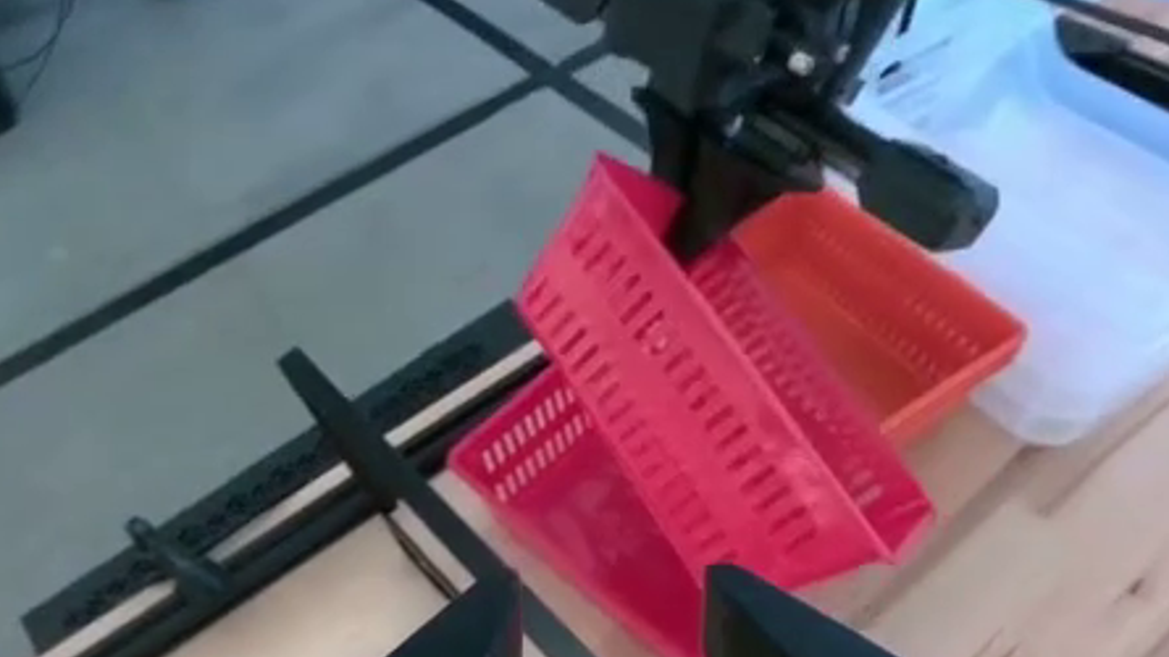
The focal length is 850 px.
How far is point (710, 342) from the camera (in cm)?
25.9
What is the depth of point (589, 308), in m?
0.28
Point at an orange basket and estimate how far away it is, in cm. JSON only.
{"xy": [918, 340], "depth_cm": 43.9}
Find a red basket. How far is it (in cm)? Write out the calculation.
Location: (776, 487)
Edges: (575, 208), (836, 574)
Size in the image = sqrt((836 - 575)**2 + (574 - 208)**2) = 450 px
Real size ~ 14.3 cm
Distance from the camera = focal length * real size / size in the image = 850 * 14.3 / 450 = 27.0 cm
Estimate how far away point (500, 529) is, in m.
0.45
